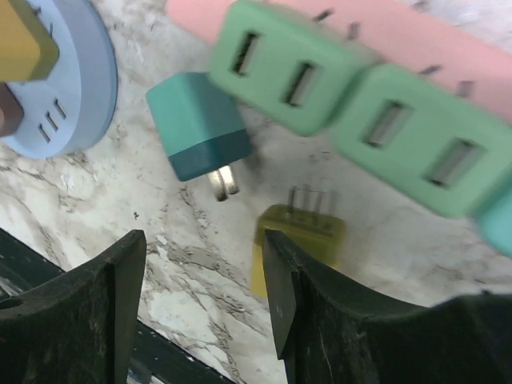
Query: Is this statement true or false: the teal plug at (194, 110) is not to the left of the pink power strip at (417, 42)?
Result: false
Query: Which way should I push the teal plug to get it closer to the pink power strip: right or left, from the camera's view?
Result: right
